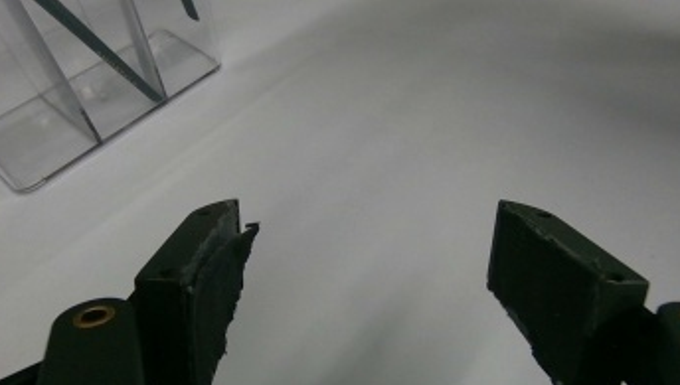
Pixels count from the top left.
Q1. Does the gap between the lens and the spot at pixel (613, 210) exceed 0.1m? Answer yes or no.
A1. yes

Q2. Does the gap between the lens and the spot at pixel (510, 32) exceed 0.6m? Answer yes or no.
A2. no

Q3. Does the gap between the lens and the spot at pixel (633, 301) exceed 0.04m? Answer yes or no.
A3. yes

